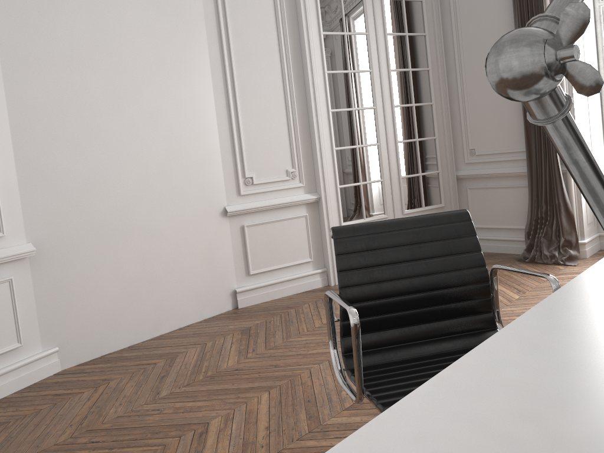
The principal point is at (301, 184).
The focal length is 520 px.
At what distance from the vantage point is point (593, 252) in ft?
15.1

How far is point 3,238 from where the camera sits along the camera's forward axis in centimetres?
299

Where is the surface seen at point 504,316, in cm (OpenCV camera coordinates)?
(128, 84, 330)

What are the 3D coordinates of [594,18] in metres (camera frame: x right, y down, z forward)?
(2.71, -1.53, 4.83)

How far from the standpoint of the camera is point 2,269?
297cm

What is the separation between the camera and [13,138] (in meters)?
3.08

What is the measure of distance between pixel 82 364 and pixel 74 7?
227 centimetres

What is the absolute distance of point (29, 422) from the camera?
257 cm

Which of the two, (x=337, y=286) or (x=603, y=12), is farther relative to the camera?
(x=603, y=12)

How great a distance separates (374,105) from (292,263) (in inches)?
63.0

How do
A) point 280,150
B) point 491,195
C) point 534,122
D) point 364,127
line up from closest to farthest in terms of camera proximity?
point 534,122 < point 280,150 < point 364,127 < point 491,195

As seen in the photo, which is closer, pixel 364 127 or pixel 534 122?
pixel 534 122

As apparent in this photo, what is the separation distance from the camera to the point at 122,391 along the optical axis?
281 cm

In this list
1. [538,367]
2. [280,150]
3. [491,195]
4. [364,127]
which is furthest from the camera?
[491,195]

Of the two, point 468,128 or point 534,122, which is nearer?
point 534,122

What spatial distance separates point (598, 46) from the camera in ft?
15.8

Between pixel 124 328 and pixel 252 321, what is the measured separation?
0.88 meters

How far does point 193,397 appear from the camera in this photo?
264cm

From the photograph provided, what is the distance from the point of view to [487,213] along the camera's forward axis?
509 centimetres

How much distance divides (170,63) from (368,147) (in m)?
1.90

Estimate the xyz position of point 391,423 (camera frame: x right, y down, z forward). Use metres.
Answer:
(0.14, 0.36, 0.79)

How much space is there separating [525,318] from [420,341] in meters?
0.54

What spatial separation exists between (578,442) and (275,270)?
12.2 ft
